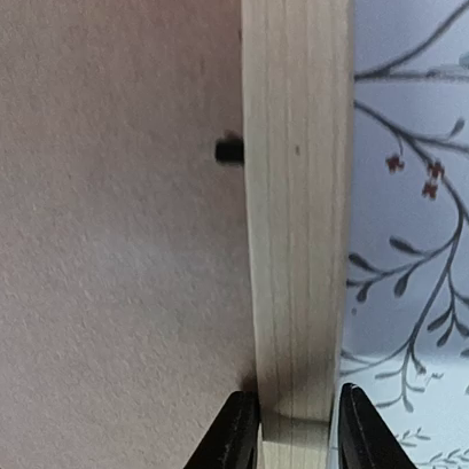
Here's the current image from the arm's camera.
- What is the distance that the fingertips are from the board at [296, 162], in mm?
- Right now, the board at [296, 162] is 63 millimetres from the gripper tips.
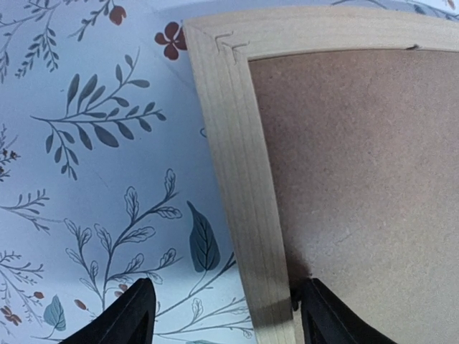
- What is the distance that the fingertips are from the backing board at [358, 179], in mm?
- Right now, the backing board at [358, 179] is 71 millimetres from the gripper tips.
